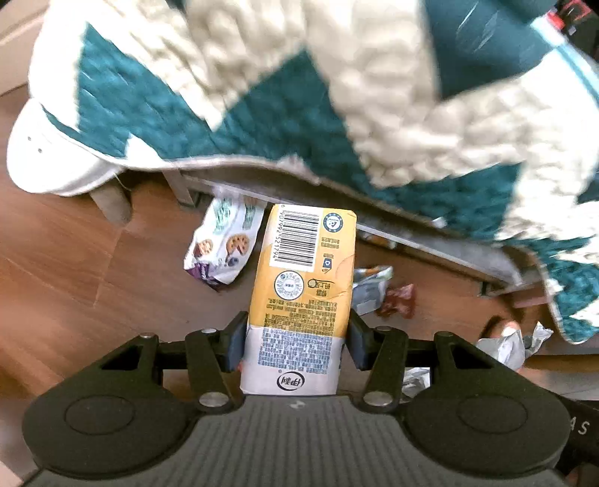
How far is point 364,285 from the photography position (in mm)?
386

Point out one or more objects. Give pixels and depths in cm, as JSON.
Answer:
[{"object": "teal-and-cream blanket", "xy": [300, 85], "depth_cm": 12.5}, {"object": "yellow drink carton", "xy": [305, 285], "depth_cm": 11.7}, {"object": "cookie wrapper", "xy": [223, 247], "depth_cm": 38.1}, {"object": "wooden floor", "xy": [67, 269], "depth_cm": 35.5}]

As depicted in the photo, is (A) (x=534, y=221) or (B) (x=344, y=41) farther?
(A) (x=534, y=221)

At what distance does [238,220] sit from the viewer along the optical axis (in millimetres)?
383

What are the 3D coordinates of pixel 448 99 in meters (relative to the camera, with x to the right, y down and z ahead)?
(0.071, -0.070, 0.104)

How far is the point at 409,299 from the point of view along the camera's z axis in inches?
16.64

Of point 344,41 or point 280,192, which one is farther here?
point 280,192

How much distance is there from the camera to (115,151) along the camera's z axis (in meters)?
0.182

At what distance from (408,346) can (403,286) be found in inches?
14.57

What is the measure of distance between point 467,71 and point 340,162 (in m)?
0.103

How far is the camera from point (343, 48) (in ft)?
0.319

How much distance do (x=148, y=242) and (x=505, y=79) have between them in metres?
0.453

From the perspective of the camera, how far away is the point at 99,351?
334 mm

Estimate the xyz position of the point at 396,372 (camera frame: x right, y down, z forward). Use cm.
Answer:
(2.7, 3.4, 6.9)

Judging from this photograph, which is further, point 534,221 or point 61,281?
point 61,281

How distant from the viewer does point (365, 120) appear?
133 millimetres

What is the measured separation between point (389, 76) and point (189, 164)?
16.6 cm

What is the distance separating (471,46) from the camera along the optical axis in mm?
75
